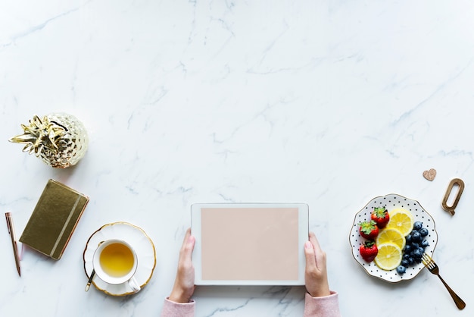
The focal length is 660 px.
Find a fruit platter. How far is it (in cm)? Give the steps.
Pixel: (392, 237)
Edges: (371, 275), (413, 200)
Size in the image = √((413 − 371)² + (275 − 200)²) = 86 px
True size ≈ 17.6 cm
Depth = focal length × true size ÷ size in the image = 660 × 17.6 ÷ 86 = 135.1 cm
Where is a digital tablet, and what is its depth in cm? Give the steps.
Pixel: (250, 243)
Edges: (195, 243), (307, 238)
Size in the image = √((307 − 195)² + (243 − 238)²) = 112 px
True size ≈ 22.9 cm
Depth = focal length × true size ÷ size in the image = 660 × 22.9 ÷ 112 = 134.9 cm
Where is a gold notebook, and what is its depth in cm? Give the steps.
Pixel: (54, 219)
Edges: (38, 251), (69, 187)
Size in the image = √((69 − 38)² + (251 − 187)²) = 71 px
True size ≈ 14.7 cm
Depth = focal length × true size ÷ size in the image = 660 × 14.7 ÷ 71 = 136.6 cm
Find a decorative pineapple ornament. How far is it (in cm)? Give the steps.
Pixel: (54, 139)
Edges: (10, 139), (87, 144)
Size in the image = √((87 − 10)² + (144 − 139)²) = 77 px
True size ≈ 15.4 cm
Depth = focal length × true size ÷ size in the image = 660 × 15.4 ÷ 77 = 132.0 cm
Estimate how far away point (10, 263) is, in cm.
140.4
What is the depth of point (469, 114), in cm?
138.5
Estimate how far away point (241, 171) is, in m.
1.39
